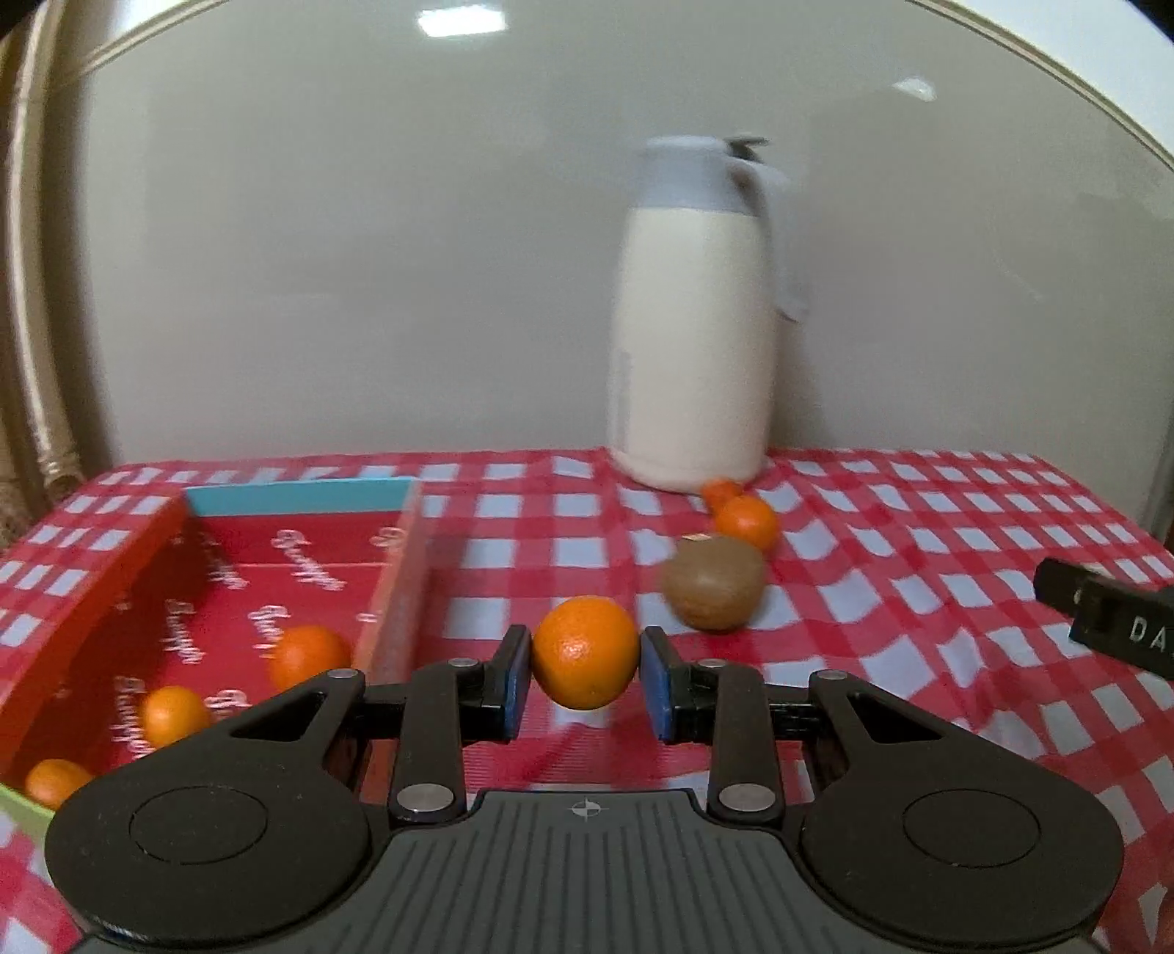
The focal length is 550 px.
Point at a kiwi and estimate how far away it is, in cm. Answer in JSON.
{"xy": [715, 577], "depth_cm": 26.3}
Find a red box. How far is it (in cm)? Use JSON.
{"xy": [230, 564], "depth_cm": 31.2}
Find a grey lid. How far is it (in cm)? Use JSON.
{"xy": [687, 170], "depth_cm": 31.9}
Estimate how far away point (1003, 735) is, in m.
0.183
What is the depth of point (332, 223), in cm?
43.2
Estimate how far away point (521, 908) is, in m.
0.044
